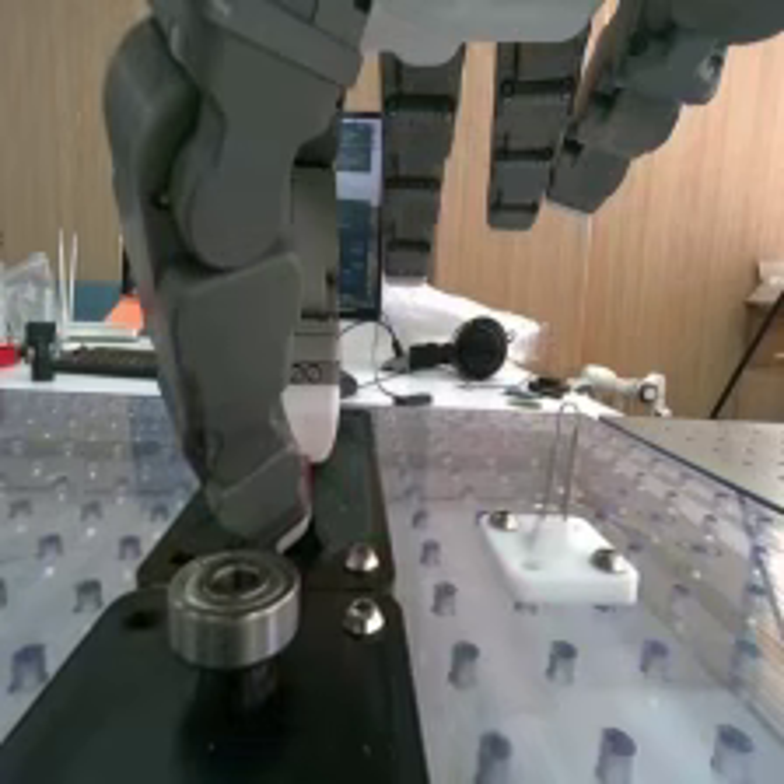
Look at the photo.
Euclidean the black plate at 120,701–the metal bearing at 232,614	2.5 centimetres
width across the metal bearing at 232,614	2.2 centimetres
